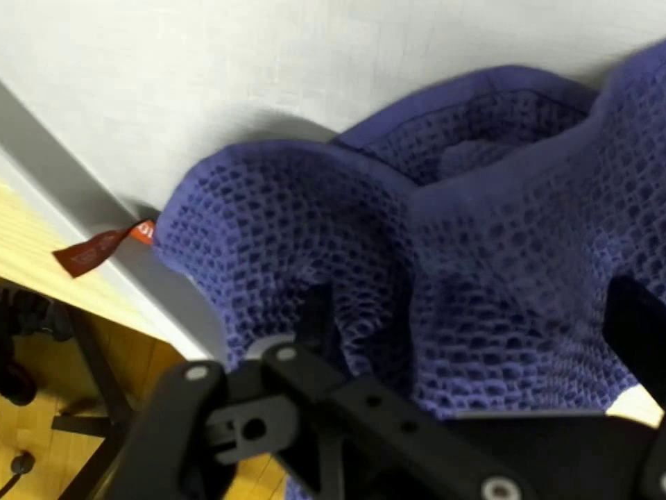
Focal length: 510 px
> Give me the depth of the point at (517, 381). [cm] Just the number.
12.3
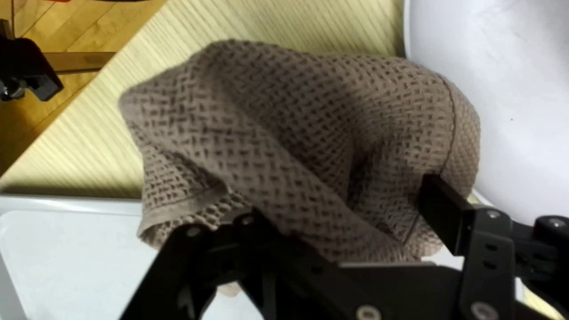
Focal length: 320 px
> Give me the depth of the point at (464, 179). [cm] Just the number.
15.7
